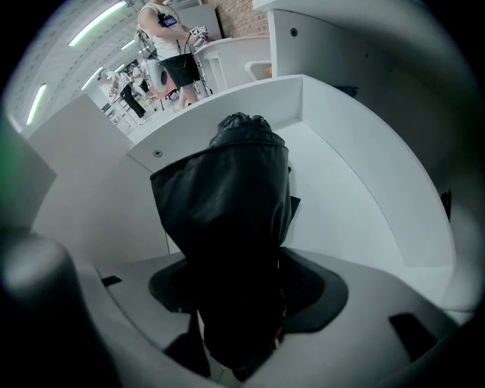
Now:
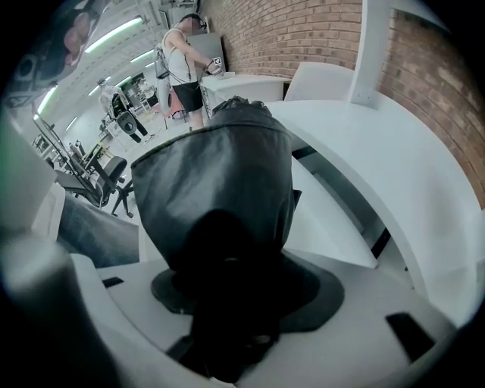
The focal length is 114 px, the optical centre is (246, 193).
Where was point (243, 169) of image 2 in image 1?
moved
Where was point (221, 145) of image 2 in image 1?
moved
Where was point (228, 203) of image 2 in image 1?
moved
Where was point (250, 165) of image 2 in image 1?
moved
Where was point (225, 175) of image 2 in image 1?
moved
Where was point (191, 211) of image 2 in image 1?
moved
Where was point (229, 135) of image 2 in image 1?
moved
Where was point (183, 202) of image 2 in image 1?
moved
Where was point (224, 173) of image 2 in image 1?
moved
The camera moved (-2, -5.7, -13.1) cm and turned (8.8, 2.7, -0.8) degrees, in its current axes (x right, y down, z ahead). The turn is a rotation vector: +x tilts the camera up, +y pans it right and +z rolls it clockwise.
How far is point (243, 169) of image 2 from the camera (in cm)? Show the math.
Same point in image 1: it moved, so can't triangulate
Estimated depth: about 7.9 cm
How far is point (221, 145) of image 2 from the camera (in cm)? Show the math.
Same point in image 1: it moved, so can't triangulate
Estimated depth: about 7.6 cm
